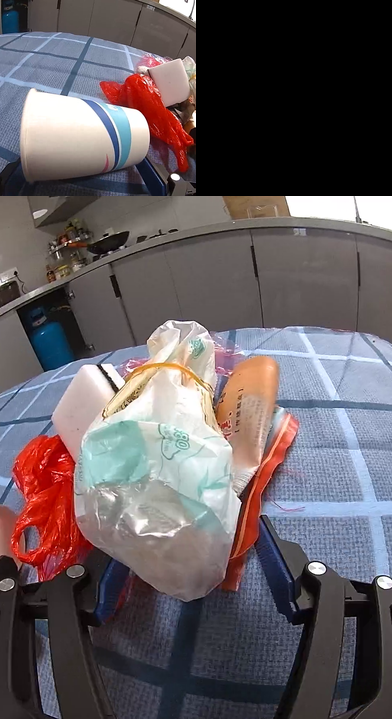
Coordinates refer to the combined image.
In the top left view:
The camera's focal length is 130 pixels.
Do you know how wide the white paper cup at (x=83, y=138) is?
roughly 52 mm

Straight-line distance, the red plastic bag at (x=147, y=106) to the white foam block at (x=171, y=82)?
roughly 60 mm

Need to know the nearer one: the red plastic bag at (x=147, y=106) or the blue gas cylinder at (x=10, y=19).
the red plastic bag

